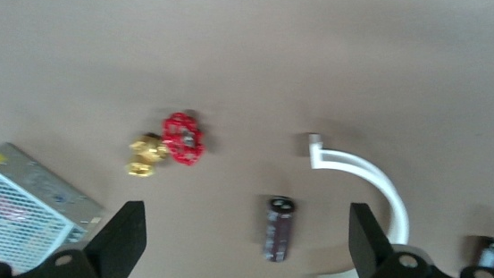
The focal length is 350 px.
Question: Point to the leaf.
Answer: Not in the image.

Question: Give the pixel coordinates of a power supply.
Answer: (x=24, y=207)

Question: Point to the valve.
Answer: (x=184, y=138)

